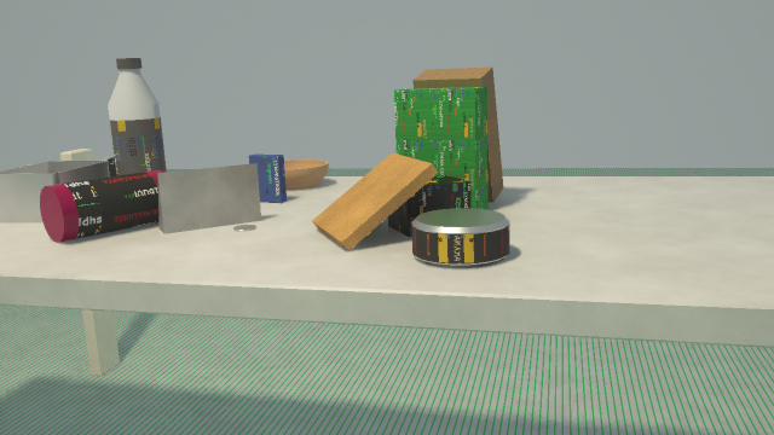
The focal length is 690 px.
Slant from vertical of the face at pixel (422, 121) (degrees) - 0 degrees
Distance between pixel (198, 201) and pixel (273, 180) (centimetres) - 14.7 centimetres
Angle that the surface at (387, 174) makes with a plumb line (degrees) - 55 degrees
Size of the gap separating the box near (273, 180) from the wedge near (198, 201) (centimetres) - 7.6 centimetres
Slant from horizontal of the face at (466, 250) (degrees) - 90 degrees
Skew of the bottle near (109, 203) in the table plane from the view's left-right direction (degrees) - 47 degrees
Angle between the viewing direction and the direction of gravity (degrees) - 78 degrees
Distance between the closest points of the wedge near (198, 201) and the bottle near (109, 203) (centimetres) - 1.4 centimetres
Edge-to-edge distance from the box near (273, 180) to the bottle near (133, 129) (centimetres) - 11.7 centimetres
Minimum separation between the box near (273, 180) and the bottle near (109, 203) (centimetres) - 7.4 centimetres
